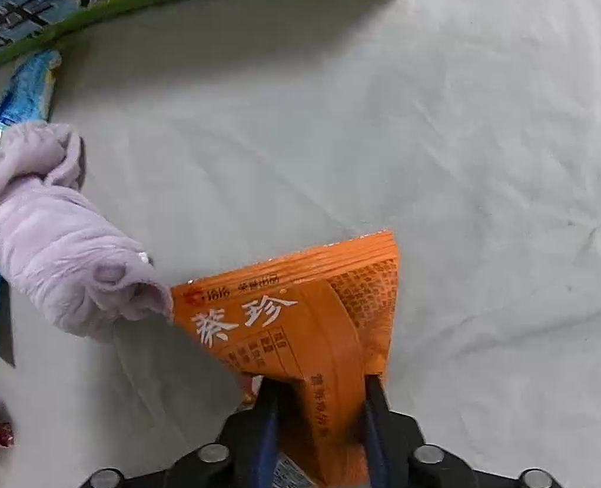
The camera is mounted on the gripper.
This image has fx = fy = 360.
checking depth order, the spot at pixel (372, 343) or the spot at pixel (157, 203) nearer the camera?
The spot at pixel (372, 343), I think.

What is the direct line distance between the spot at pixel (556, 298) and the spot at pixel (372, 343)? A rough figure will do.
9 centimeters

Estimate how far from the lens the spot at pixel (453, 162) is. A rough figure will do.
It's 13 centimeters away.

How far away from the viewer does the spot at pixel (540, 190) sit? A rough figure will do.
The depth is 12 centimeters.

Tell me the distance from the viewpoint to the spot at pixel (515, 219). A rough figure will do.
Roughly 12 centimeters from the viewpoint.

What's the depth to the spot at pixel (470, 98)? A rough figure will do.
13 centimeters from the camera.

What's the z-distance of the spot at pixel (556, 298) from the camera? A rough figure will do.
About 12 centimeters.

